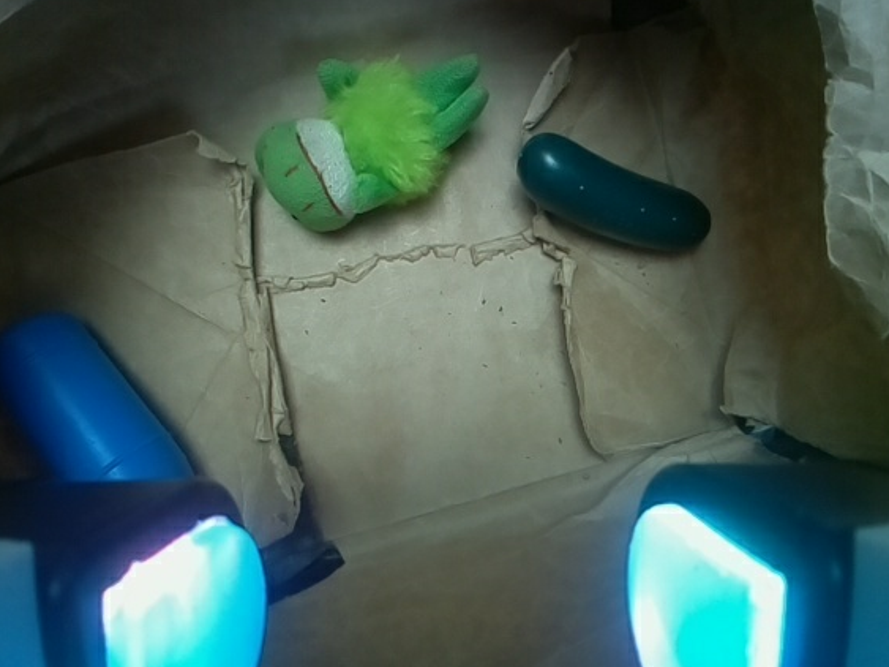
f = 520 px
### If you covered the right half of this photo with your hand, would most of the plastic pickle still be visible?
no

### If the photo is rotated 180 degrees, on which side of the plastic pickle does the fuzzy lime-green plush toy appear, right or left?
right

